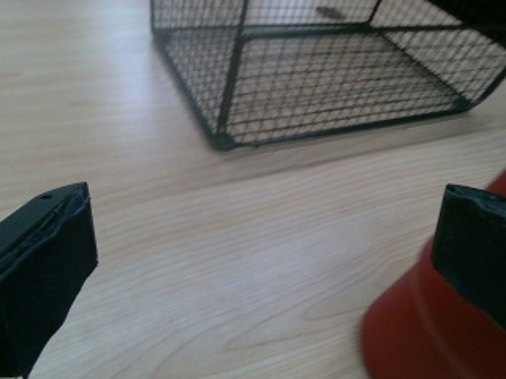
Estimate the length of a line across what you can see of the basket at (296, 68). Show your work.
True span ≈ 35.0 cm
Edges: (174, 75), (505, 75)
Span in pixels = 505 - 174 = 331 px
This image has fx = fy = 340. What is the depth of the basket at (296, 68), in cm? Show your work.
Depth = focal length · true span / span in pixels = 340 · 35.0 / 331 = 36.0 cm
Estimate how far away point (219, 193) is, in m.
0.254
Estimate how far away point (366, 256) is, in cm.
23.9
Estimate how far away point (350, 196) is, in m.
0.274
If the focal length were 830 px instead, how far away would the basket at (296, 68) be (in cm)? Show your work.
Depth = focal length · true span / span in pixels = 830 · 35.0 / 331 = 87.8 cm
